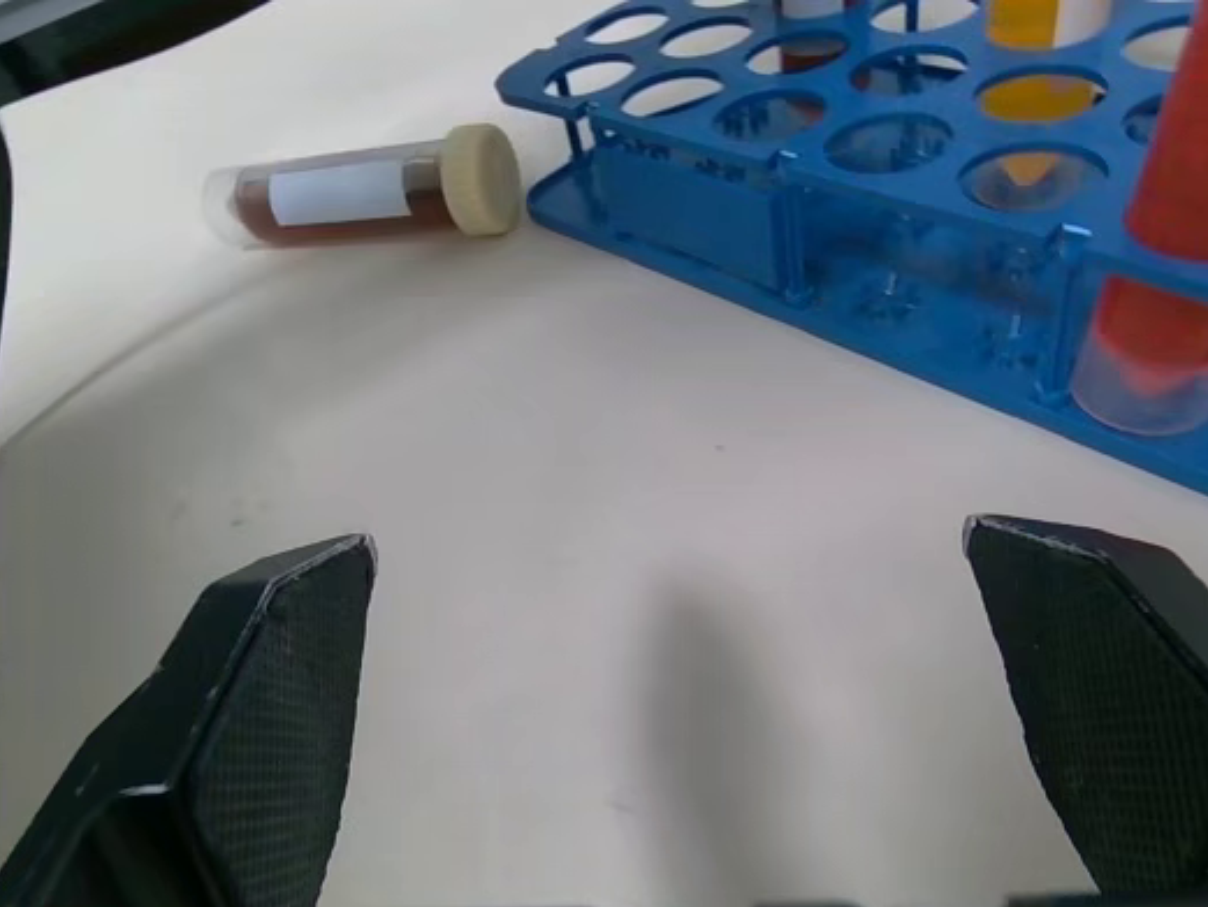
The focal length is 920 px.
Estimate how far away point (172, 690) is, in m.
0.07
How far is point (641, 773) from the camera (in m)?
0.16
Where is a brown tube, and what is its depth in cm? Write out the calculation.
Pixel: (358, 191)
Edges: (360, 152), (365, 240)
Span in pixels = √((365 − 360)² + (240 − 152)²) = 88 px
Physical span ≈ 2.9 cm
Distance = focal length × physical span / span in pixels = 920 × 2.9 / 88 = 30.3 cm
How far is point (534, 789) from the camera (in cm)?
16.3
